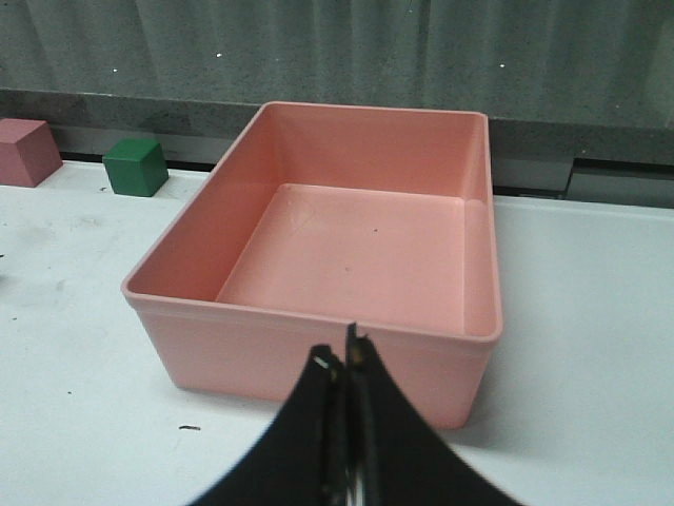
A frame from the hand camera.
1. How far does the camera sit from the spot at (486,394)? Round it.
15in
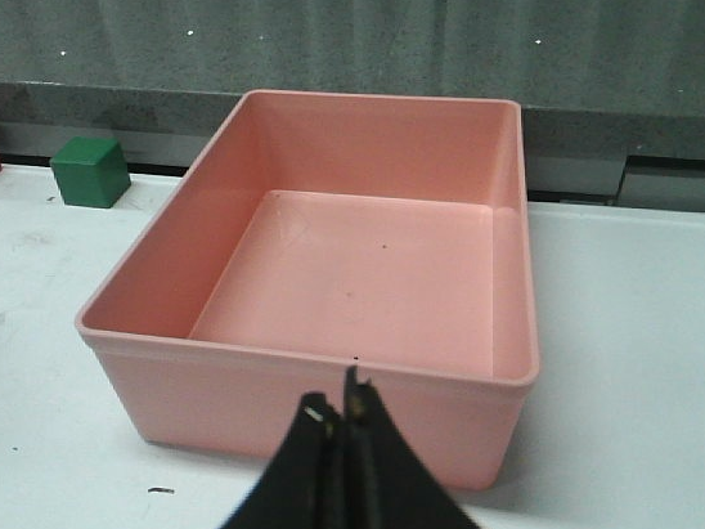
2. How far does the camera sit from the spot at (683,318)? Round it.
19in
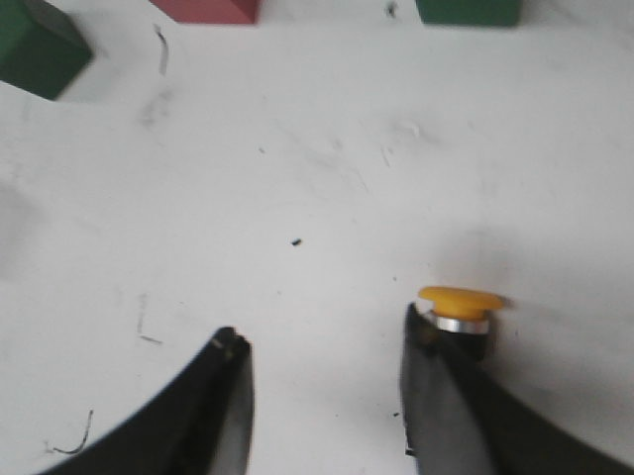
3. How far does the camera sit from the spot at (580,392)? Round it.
9in
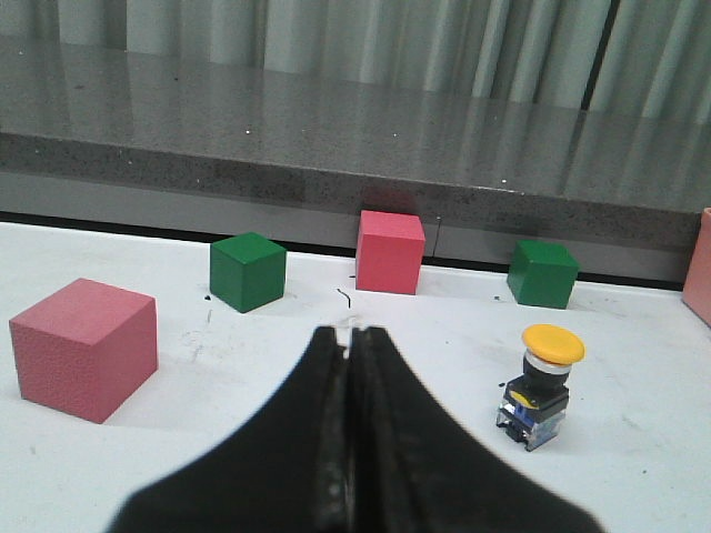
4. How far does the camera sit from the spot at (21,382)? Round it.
13in
